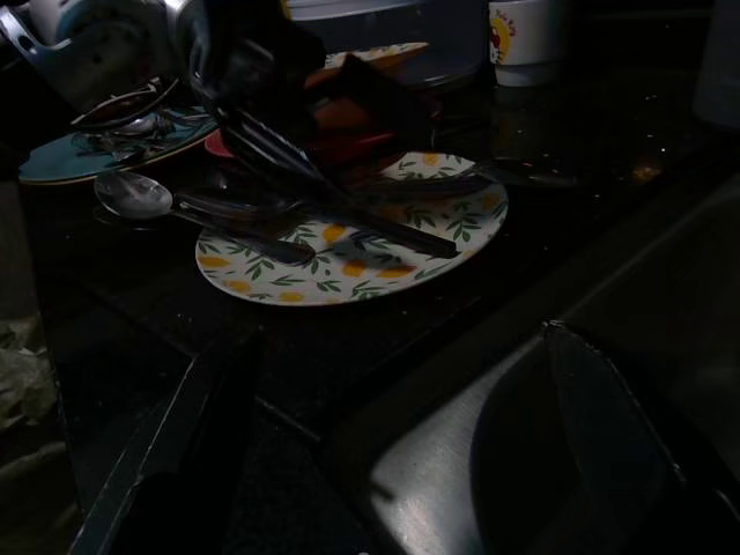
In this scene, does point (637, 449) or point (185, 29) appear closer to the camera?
point (637, 449)

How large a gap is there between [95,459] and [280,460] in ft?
0.229

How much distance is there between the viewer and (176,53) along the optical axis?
240 millimetres

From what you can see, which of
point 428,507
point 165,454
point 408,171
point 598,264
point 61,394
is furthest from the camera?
point 408,171

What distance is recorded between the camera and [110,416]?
0.187 meters

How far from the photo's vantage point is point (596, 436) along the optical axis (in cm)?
8.5

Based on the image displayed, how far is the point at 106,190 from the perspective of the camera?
0.332m

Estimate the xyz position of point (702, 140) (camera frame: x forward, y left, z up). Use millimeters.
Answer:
(314, -226, 86)

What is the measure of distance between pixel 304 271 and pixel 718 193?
11.07 inches

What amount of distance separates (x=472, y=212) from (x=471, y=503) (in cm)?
15.3

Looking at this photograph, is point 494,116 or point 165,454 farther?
point 494,116

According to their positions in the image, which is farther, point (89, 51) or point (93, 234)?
point (93, 234)

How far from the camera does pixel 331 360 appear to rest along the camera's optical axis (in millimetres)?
193

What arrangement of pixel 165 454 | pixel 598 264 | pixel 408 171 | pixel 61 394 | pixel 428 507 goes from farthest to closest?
pixel 408 171
pixel 598 264
pixel 61 394
pixel 428 507
pixel 165 454

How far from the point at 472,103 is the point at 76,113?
342mm

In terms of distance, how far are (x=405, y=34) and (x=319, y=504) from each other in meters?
0.482

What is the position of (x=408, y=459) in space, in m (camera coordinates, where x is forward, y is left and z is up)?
(0.187, -0.016, -0.077)

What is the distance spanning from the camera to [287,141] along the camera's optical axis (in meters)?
0.226

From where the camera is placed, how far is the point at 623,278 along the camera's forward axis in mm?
268

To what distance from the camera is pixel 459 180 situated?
0.974ft

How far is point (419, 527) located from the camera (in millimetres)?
165

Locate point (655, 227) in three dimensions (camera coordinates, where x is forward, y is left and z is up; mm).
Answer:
(280, -173, 25)

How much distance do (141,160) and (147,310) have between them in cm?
23.1
